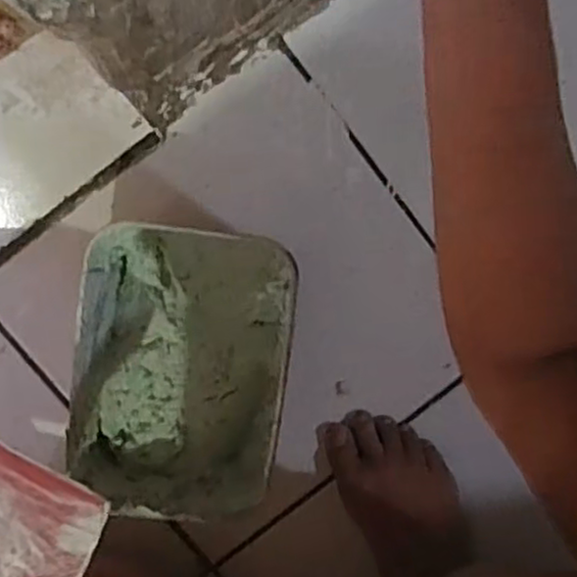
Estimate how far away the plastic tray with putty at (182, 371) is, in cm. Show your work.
Opposite edges: (182, 227), (182, 520)
True size ≈ 21.1 cm
Size in pixels = 520 − 227 = 293 px
Focal length ≈ 700 px
Distance from the camera = focal length × true size / size in pixels = 700 × 21.1 / 293 = 50.4 cm
